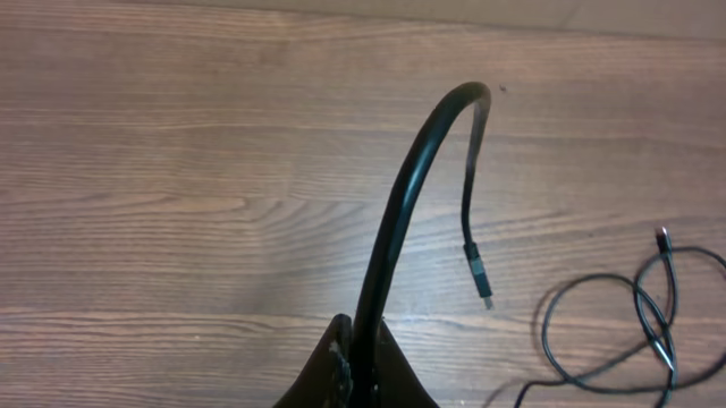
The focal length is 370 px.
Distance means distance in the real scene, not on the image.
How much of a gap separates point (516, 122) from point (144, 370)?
49.7 centimetres

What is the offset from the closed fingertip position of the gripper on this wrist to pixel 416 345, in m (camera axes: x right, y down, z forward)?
(0.056, 0.112, 0.287)

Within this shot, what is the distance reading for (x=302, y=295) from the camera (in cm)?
38.7

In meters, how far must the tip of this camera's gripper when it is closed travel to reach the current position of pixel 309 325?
0.304

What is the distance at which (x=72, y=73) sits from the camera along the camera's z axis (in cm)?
43.8

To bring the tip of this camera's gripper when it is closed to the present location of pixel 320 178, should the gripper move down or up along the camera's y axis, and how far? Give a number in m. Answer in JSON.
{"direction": "up", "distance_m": 0.064}

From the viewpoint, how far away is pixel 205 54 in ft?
1.500

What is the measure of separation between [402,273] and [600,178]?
0.277m

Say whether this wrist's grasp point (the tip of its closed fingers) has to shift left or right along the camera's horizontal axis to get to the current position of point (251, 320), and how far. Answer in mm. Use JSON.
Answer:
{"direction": "left", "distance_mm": 115}

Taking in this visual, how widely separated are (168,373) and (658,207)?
1.905 feet

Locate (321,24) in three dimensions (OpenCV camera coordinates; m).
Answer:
(-0.056, -0.237, 0.482)

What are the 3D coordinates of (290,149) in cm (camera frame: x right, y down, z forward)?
(-8.5, -6.5, 43.1)

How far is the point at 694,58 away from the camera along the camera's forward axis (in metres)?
0.511

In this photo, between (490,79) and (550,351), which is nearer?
(550,351)

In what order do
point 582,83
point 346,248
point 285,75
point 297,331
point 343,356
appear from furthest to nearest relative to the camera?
1. point 582,83
2. point 285,75
3. point 346,248
4. point 297,331
5. point 343,356

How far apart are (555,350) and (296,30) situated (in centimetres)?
49.0

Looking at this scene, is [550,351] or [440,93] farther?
[440,93]

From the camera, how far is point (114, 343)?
0.361m

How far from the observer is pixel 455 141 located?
44.9cm

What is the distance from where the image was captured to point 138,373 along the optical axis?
35.6 cm

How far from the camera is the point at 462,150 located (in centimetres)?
44.7

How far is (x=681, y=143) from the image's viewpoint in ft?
1.549

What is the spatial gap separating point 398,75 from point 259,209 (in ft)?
0.791

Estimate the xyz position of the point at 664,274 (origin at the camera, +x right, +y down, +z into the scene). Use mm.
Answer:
(347, 81, 422)

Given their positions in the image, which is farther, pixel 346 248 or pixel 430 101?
pixel 430 101

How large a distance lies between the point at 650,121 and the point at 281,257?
499 millimetres

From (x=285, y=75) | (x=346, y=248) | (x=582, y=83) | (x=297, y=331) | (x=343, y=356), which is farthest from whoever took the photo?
(x=582, y=83)
